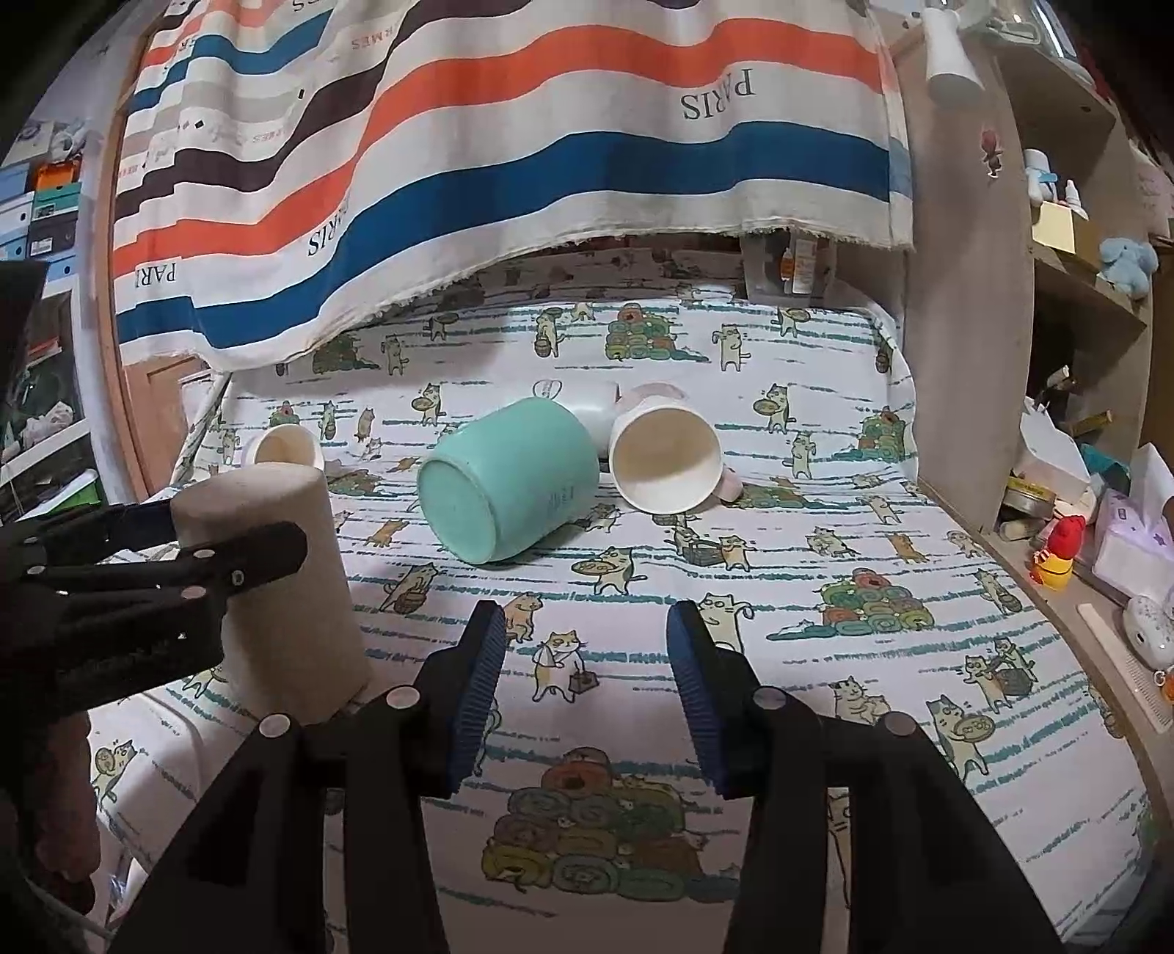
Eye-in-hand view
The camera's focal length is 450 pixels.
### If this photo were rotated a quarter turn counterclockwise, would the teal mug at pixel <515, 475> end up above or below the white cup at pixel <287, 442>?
Above.

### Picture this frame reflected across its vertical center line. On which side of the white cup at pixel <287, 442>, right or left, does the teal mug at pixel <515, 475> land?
Left.

